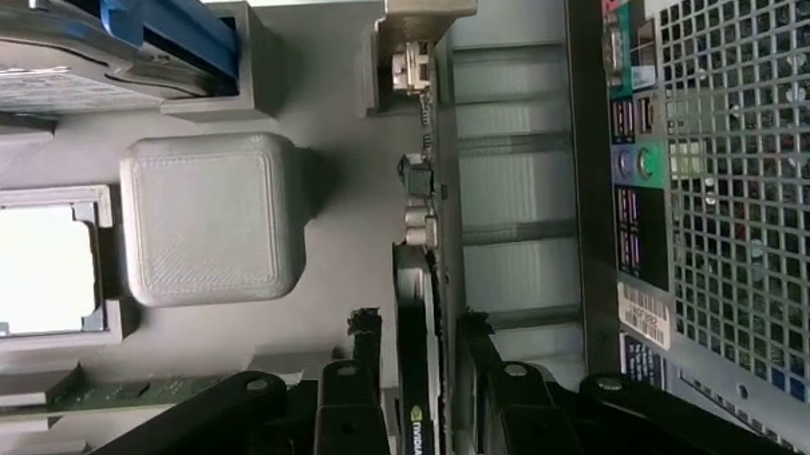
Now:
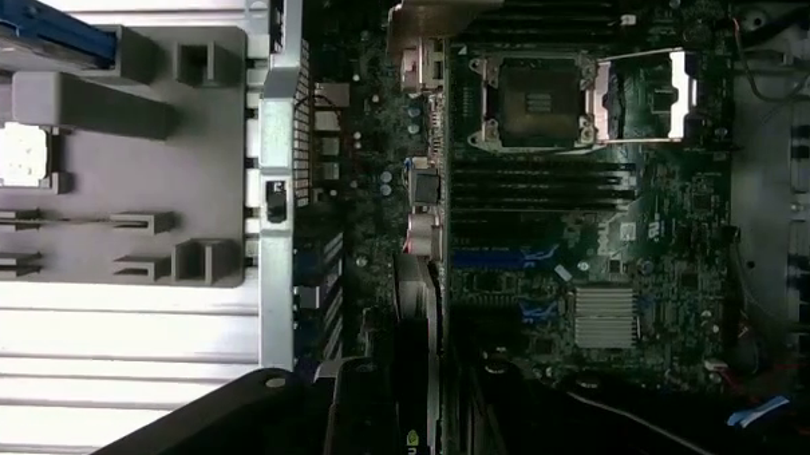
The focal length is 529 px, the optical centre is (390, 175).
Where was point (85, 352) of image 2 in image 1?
out of view
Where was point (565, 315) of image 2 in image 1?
out of view
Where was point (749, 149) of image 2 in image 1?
out of view
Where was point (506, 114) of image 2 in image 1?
out of view
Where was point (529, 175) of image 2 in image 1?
out of view
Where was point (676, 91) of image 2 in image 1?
out of view
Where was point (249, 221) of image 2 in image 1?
hidden
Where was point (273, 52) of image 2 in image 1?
out of view
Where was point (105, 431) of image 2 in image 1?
out of view
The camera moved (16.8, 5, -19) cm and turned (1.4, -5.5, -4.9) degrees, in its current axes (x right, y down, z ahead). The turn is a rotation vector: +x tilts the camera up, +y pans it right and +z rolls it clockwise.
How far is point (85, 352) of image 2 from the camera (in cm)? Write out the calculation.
In image 1: out of view, so can't triangulate
Depth by eye: about 43.8 cm
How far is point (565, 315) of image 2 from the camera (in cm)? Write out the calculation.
In image 1: out of view, so can't triangulate
Depth by eye: about 39.3 cm
